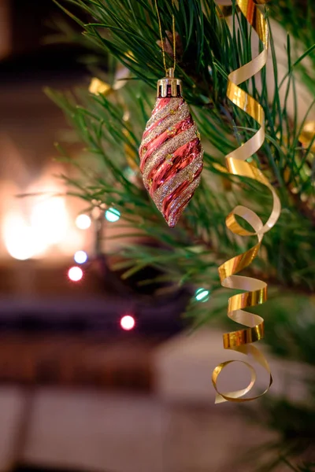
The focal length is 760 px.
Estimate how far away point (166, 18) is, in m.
0.47
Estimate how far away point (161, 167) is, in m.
0.45
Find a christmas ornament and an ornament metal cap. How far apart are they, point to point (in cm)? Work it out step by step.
Christmas ornament: at (171, 152), depth ≈ 44.7 cm
Ornament metal cap: at (169, 86), depth ≈ 44.7 cm
Offset across the image ≈ 3.9 cm
Depth offset = 44.7 − 44.7 = 0.0 cm
Distance = √(offset across the image² + depth offset²) = √(3.9² + 0.0²) = 3.9 cm
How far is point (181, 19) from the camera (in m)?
0.47
